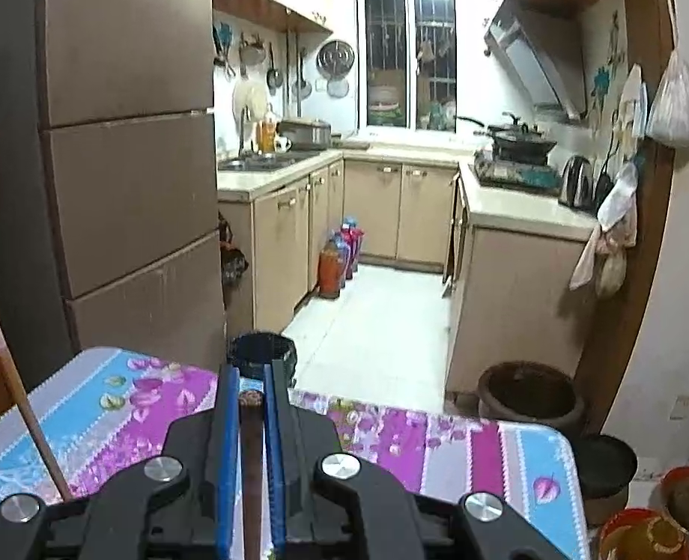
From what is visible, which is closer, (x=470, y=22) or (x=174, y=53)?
(x=174, y=53)

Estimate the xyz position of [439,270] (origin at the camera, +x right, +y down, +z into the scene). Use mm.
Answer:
(658, -62, 3139)

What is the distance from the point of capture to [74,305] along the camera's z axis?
81.2 centimetres

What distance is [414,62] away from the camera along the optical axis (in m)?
3.18

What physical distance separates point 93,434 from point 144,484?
1.843 ft

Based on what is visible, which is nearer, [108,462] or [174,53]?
[108,462]

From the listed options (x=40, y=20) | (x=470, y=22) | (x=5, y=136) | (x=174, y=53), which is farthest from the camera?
(x=470, y=22)

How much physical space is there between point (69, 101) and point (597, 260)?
1473 millimetres

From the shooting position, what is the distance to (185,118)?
1058 millimetres

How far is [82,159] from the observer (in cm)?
76.8

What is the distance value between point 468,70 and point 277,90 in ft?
4.68

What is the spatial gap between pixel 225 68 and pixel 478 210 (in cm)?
167.7

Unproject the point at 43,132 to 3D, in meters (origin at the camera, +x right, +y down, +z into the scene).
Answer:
(-0.547, -0.279, 0.686)

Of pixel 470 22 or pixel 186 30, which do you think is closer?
pixel 186 30

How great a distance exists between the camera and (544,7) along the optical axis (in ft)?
5.54

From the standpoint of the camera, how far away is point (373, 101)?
131.79 inches

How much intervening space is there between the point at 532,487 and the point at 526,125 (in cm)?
188.2

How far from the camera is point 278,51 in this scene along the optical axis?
2994mm

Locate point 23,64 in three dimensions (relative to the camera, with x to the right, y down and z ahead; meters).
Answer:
(-0.598, -0.425, 0.654)

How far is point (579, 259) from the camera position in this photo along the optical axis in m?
1.46

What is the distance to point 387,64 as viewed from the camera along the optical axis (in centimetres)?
323.3

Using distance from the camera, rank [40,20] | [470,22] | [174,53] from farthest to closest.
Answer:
[470,22], [174,53], [40,20]

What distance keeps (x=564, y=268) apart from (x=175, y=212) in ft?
4.17
